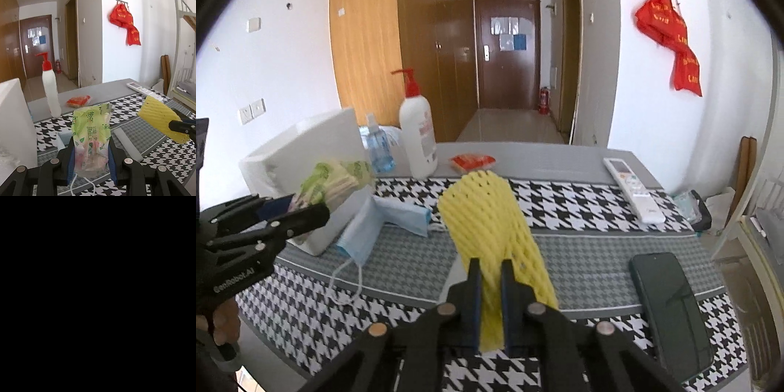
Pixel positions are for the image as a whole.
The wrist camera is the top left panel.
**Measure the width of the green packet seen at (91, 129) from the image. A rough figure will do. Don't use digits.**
three centimetres

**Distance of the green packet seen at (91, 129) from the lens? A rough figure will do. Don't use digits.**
twelve centimetres

